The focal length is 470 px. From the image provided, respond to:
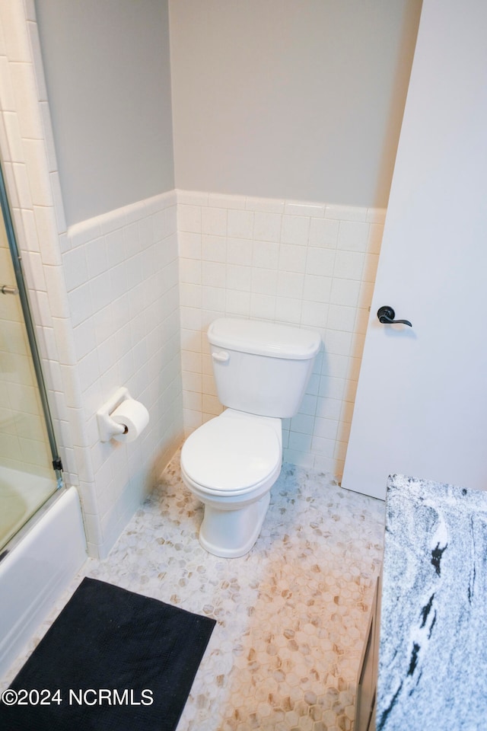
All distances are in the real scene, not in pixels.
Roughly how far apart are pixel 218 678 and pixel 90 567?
25.0 inches

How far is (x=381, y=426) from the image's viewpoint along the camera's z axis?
2002 millimetres

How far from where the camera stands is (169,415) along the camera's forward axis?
7.42ft

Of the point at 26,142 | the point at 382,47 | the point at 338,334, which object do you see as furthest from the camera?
the point at 338,334

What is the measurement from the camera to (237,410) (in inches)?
80.3

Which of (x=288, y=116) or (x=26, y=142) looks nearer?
(x=26, y=142)

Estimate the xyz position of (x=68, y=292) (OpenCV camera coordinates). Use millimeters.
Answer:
(-510, -211, 1372)

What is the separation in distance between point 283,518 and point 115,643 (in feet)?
2.69

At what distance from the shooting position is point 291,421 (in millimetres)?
2256

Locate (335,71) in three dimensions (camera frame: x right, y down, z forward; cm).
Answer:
(32, -101, 162)

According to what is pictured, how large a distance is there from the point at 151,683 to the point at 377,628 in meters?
0.91

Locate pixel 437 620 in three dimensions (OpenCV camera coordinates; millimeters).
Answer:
(334, 439, 814)

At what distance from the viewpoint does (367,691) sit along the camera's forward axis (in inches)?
38.8

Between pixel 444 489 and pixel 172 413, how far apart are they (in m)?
1.47

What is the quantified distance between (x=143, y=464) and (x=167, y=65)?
1.58 meters

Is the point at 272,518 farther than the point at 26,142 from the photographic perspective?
Yes

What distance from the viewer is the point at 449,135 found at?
58.6 inches

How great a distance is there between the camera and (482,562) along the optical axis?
2.99 feet

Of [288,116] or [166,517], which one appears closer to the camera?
[288,116]

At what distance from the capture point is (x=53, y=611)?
5.42 ft

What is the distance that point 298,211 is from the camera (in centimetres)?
185

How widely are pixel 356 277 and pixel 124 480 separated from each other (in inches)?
48.5

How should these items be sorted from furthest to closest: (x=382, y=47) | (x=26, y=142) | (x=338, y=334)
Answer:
(x=338, y=334), (x=382, y=47), (x=26, y=142)
